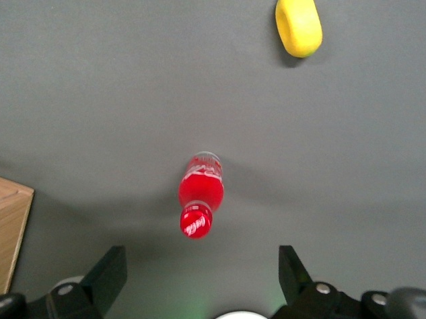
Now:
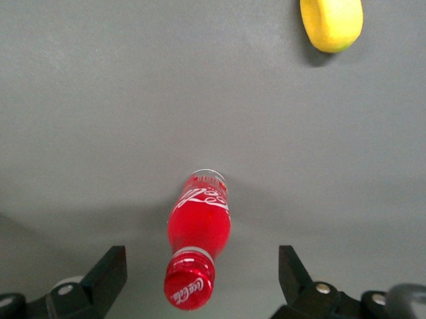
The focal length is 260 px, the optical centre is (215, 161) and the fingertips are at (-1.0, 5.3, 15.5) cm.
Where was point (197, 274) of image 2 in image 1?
[201, 214]
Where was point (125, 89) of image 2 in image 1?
[138, 90]
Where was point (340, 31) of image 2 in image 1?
[305, 42]
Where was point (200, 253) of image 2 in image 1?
[202, 204]
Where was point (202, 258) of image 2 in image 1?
[204, 207]
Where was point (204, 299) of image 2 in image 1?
[206, 231]
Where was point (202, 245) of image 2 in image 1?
[204, 200]
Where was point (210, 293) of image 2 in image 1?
[210, 229]
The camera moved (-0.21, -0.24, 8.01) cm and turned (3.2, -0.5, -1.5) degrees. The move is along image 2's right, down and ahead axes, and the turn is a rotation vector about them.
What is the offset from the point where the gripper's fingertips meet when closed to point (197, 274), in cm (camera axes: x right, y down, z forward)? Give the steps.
In image 1: (201, 214)
Lens distortion: small
Corrected for the turn = (201, 214) rotated by (-3.2, 0.5, 1.5) degrees = (202, 229)
Parallax in y = 229 − 274 = -45 px
Pixels from centre = 229 − 161 = 68 px
Depth = (focal length × move down − pixels from centre × move ahead) ÷ parallax = (260 × (-0.24) − 68 × 8.01) ÷ (-45) = (-62.4 − 544.68) ÷ (-45) = -607.08 ÷ (-45) = 13.5 cm
Right of the camera = (x − centre x) × depth ÷ focal length = (197 − 215) × 13.5 ÷ 260 = -0.9 cm
Down from the camera = (y − centre y) × depth ÷ focal length = (274 − 161) × 13.5 ÷ 260 = 5.9 cm
Offset = (right, down, depth) − fingertips = (-0.9, 5.9, 13.5) − (-1.0, 5.3, 15.5) = (0.1, 0.6, -2.0) cm
If I closed now, would that point be between the fingertips? yes
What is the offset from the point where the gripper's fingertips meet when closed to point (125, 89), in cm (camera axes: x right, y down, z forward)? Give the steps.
In image 1: (138, 90)
Lens distortion: small
Corrected for the turn = (138, 90) rotated by (-3.2, 0.5, 1.5) degrees = (143, 104)
Parallax in x = 143 − 125 = 18 px
Pixels from centre = 143 − 215 = -72 px
Depth = (focal length × move right − pixels from centre × move ahead) ÷ parallax = (260 × (-0.21) − (-72) × 8.01) ÷ 18 = (-54.6 − (-576.72)) ÷ 18 = 522.12 ÷ 18 = 29.0 cm
Right of the camera = (x − centre x) × depth ÷ focal length = (125 − 215) × 29.0 ÷ 260 = -10.0 cm
Down from the camera = (y − centre y) × depth ÷ focal length = (89 − 161) × 29.0 ÷ 260 = -8.0 cm
Offset = (right, down, depth) − fingertips = (-10.0, -8.0, 29.0) − (-1.0, 5.3, 15.5) = (-9.0, -13.3, 13.5) cm
If I closed now, would that point be between the fingertips? no
